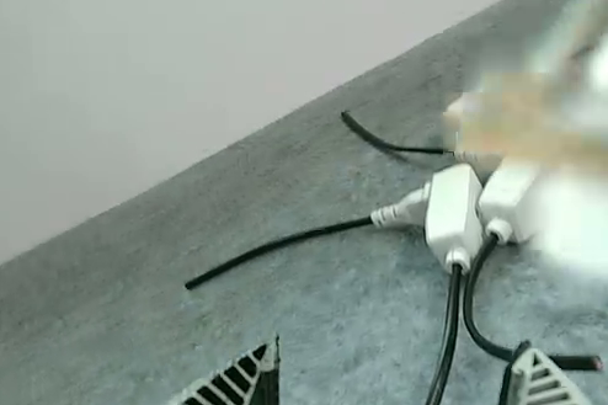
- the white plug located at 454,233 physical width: 0.023 m
